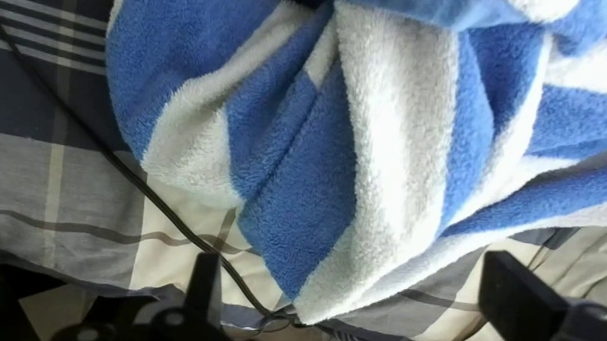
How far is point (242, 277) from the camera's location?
436 millimetres

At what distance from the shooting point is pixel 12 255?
0.393 metres

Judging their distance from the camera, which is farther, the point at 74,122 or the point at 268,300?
the point at 268,300

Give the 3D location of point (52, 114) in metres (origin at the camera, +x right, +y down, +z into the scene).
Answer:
(-0.184, -0.041, 0.345)

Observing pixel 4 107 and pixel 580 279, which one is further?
pixel 580 279

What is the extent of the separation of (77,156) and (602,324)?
351 millimetres

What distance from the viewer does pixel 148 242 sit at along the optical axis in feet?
1.337

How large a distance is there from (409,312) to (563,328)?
1.261ft

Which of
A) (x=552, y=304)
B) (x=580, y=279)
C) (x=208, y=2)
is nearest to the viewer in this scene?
(x=552, y=304)

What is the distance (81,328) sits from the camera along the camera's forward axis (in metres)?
0.100

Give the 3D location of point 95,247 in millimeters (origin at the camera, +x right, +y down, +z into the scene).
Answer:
(-180, 67, 406)

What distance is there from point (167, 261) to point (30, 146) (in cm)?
14.7

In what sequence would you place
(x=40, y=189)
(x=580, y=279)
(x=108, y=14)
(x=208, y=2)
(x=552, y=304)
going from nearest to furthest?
1. (x=552, y=304)
2. (x=208, y=2)
3. (x=108, y=14)
4. (x=40, y=189)
5. (x=580, y=279)

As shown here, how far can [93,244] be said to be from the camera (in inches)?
15.92

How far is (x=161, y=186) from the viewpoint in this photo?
37.7 cm

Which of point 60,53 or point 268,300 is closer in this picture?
point 60,53

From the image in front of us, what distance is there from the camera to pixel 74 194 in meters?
0.378

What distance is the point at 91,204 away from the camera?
1.261ft

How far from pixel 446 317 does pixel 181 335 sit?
420mm

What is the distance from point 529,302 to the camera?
0.446 ft

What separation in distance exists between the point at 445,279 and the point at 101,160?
0.319 meters

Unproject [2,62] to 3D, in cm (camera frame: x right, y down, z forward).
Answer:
(-20.6, -7.4, 32.3)

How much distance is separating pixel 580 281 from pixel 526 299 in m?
0.360
